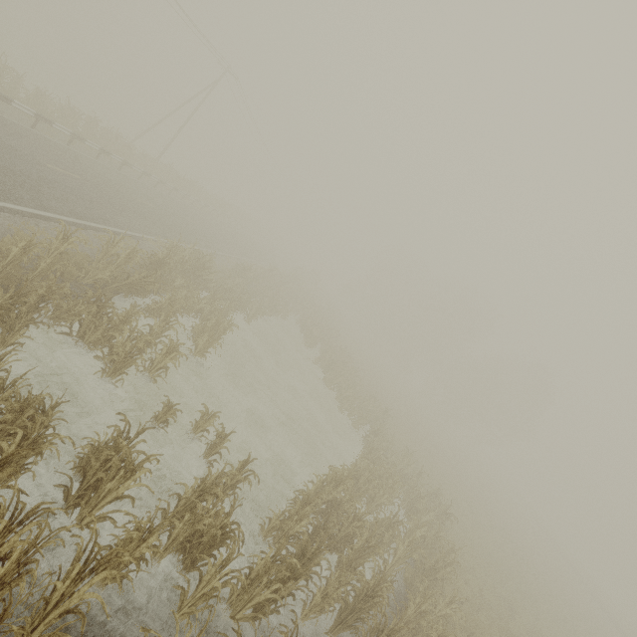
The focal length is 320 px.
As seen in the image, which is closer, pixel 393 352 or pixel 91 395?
pixel 91 395

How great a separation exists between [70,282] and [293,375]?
42.7ft

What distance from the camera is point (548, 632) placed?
1706 cm

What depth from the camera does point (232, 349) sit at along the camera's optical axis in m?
16.4

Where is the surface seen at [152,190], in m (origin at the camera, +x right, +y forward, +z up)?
(-12.60, 24.22, 9.73)

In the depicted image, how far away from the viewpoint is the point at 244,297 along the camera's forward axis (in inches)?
760

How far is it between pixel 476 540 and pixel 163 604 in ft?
69.1

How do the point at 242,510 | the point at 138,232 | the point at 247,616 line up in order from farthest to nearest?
the point at 138,232 → the point at 242,510 → the point at 247,616

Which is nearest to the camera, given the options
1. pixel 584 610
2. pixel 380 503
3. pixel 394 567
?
pixel 394 567

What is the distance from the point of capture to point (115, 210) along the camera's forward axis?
15.8 metres

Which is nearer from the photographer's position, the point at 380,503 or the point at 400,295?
the point at 380,503

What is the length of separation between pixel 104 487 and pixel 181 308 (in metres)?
8.59

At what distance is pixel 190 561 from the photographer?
5.95m

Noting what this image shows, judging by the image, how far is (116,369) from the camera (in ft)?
27.2

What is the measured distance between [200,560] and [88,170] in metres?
19.3

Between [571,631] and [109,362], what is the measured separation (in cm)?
3138

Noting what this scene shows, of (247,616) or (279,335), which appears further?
(279,335)
